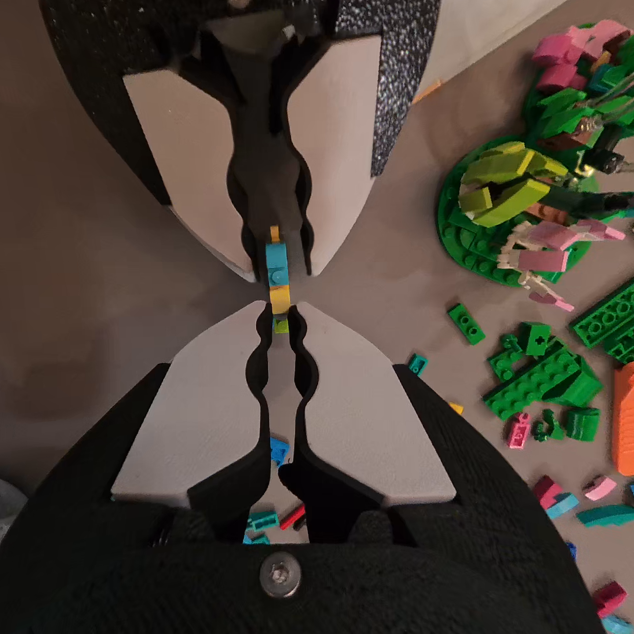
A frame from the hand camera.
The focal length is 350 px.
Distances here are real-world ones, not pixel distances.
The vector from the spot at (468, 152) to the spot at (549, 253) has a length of 6.2cm.
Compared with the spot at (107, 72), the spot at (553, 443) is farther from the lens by 13.2cm.
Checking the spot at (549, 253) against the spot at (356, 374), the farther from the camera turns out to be the spot at (549, 253).
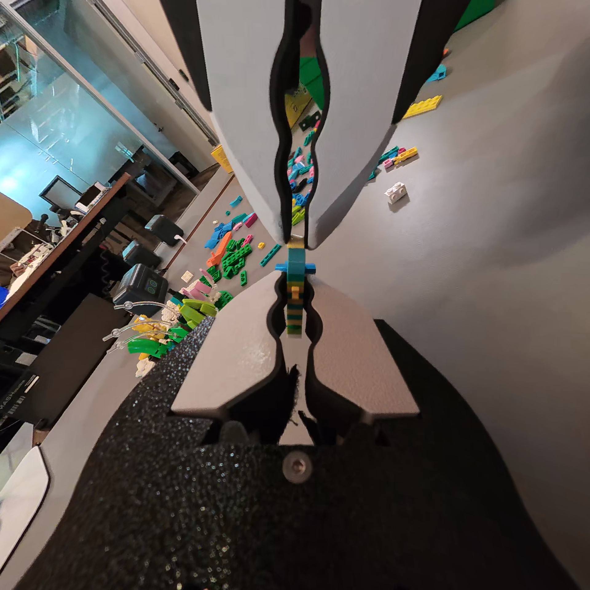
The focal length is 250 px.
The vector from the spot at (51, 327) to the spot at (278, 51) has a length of 495.6cm.
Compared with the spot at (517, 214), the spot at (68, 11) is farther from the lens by 286.2cm.
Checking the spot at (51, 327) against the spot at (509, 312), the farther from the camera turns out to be the spot at (51, 327).
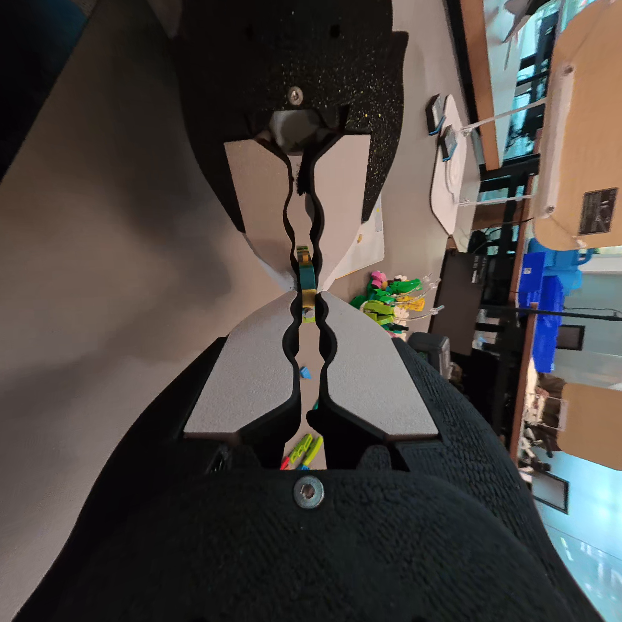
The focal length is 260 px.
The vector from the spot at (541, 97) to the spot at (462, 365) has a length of 200.4cm.
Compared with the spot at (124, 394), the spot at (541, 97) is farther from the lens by 171.6cm.
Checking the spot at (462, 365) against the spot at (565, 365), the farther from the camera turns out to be the spot at (565, 365).
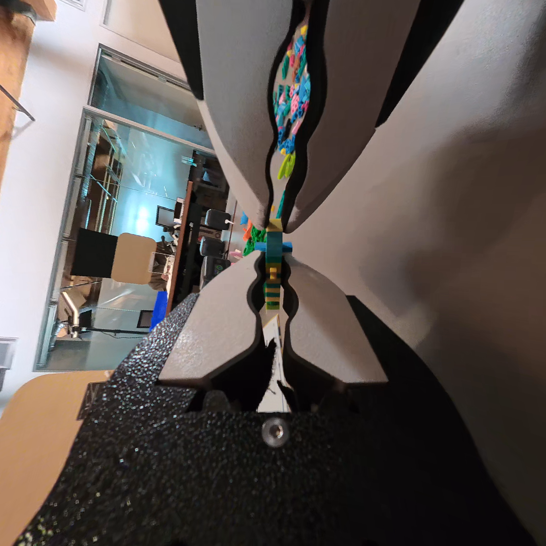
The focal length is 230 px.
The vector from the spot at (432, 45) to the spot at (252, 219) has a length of 8.3cm.
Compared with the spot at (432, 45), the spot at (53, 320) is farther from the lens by 328.3cm.
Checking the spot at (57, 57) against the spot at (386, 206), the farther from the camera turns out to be the spot at (57, 57).
